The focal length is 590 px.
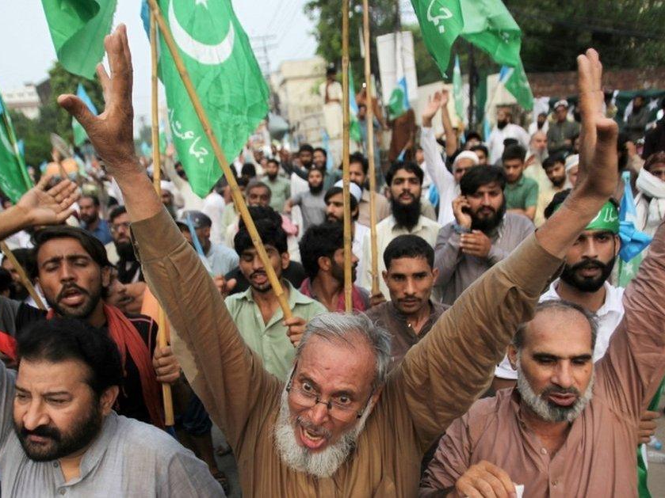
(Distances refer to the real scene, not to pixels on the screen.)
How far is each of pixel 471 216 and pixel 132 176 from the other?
2.72 meters

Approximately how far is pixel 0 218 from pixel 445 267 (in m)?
2.37

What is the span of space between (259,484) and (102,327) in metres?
1.23

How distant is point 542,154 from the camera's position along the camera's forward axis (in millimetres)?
8971

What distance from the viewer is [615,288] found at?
2.83 m

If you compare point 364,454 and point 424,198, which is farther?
point 424,198

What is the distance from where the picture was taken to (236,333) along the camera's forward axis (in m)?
1.70

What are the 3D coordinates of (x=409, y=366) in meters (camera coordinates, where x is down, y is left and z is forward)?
(0.34, -0.22, 1.70)

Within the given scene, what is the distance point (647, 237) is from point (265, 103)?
222 centimetres

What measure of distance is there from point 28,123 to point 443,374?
4902cm

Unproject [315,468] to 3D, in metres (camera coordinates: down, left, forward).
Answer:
(0.64, 0.05, 1.71)

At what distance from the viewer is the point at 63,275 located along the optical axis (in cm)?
261

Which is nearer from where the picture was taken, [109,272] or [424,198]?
[109,272]

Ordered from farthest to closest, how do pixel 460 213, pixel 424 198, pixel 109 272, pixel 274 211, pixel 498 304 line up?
pixel 424 198
pixel 274 211
pixel 460 213
pixel 109 272
pixel 498 304

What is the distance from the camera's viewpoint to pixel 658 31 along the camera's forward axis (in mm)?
20119

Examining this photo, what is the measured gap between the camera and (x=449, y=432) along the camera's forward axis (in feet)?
6.60

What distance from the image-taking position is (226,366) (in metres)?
1.70

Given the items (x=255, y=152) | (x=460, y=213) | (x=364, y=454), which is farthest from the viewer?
(x=255, y=152)

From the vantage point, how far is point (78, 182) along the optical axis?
963 cm

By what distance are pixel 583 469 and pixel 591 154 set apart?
3.36ft

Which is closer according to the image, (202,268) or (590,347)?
(202,268)

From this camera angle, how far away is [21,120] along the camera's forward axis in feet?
138

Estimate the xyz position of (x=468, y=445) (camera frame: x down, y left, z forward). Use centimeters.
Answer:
(66, -46, 196)
